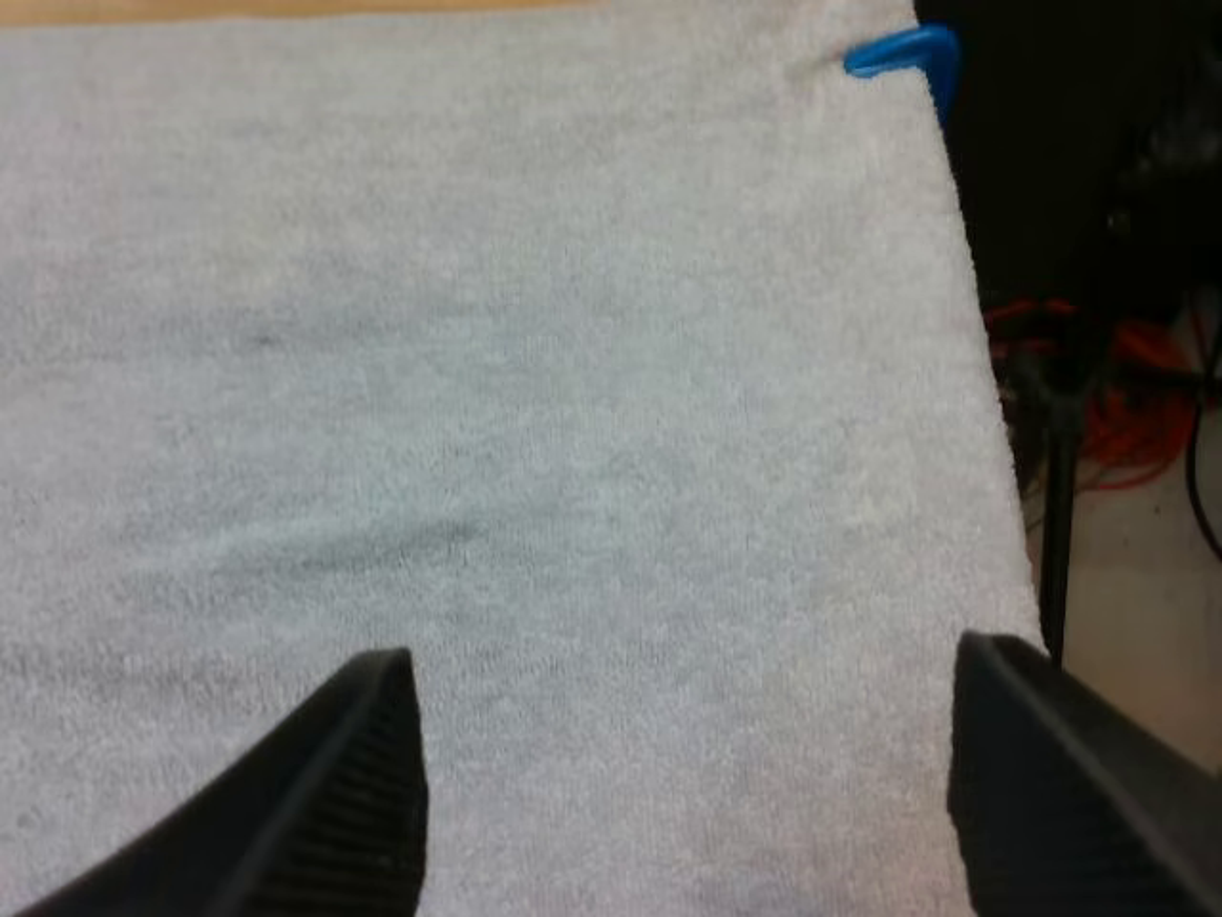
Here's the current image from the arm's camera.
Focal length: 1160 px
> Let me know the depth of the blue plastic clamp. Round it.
Around 56 cm
